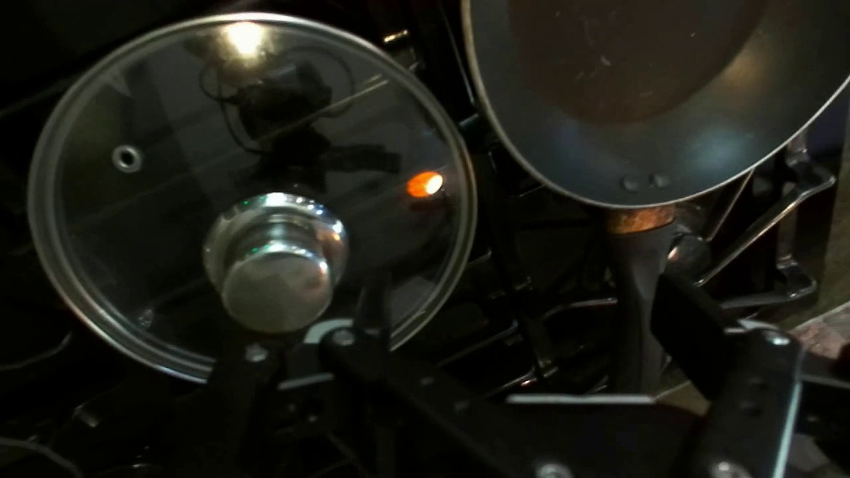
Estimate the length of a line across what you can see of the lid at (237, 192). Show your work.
Physical size: about 18.6 cm
Edges: (32, 229), (465, 153)
Apparent size = sqrt((465 - 32)^2 + (229 - 153)^2) = 440 px
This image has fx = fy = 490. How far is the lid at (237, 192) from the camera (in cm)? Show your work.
Depth = focal length * physical size / apparent size = 490 * 18.6 / 440 = 20.7 cm
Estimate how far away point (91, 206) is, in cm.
21.2
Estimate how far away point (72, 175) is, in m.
0.20
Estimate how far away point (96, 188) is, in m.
0.21
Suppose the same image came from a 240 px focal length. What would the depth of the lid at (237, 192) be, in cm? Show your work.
Depth = focal length * physical size / apparent size = 240 * 18.6 / 440 = 10.1 cm
